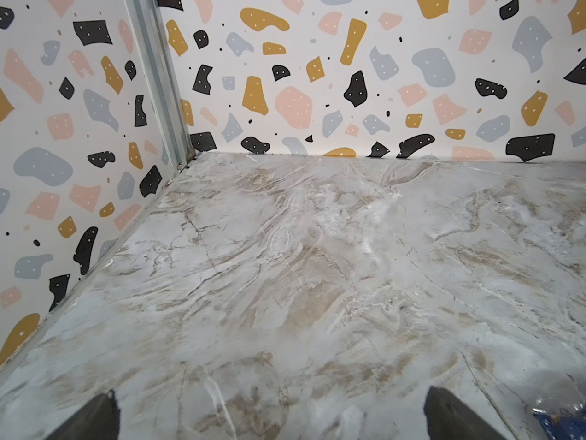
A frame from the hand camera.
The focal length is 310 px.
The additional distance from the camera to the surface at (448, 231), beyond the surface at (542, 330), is 0.09 metres.
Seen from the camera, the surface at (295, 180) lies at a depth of 0.42 metres.
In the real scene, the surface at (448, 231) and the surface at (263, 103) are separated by 0.32 metres, point to point.
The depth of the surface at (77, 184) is 0.35 metres.
